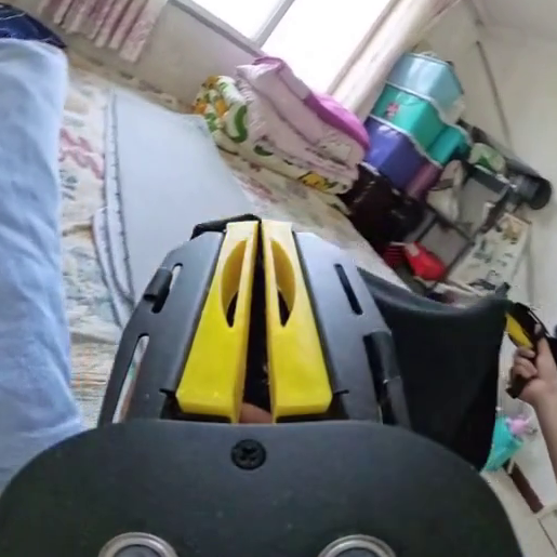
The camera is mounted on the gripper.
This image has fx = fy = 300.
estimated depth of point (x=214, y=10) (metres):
1.40
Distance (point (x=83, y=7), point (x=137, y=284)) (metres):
1.64
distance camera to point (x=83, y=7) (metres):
0.91
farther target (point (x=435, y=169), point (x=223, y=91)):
point (x=435, y=169)
